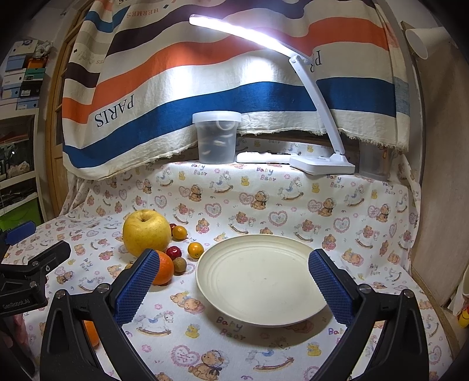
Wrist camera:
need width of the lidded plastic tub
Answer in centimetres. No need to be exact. Approximately 8 cm
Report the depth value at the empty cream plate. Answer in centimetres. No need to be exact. Approximately 24 cm
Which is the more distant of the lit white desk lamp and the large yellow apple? The lit white desk lamp
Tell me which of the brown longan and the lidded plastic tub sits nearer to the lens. The brown longan
